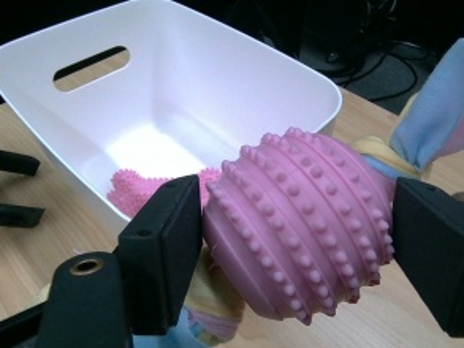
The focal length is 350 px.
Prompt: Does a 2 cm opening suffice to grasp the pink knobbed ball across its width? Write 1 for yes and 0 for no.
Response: 0

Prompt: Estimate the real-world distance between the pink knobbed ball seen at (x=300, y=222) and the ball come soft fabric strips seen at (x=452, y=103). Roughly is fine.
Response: about 5 cm

